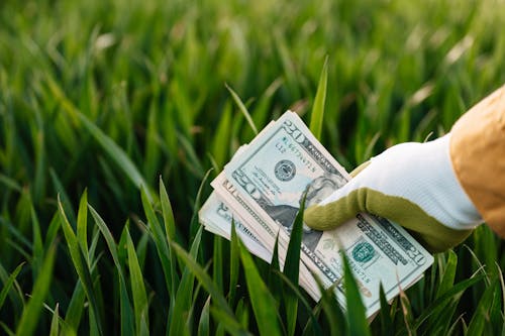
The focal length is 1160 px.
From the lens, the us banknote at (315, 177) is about 92 cm away.
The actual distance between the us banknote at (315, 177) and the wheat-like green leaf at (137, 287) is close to 18 cm.
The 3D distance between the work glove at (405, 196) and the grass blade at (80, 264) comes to 24 cm.
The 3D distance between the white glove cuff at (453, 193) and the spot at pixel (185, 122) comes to 42 cm.
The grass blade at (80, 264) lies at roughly 82 cm from the camera.
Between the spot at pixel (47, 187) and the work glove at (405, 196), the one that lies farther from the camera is the spot at pixel (47, 187).
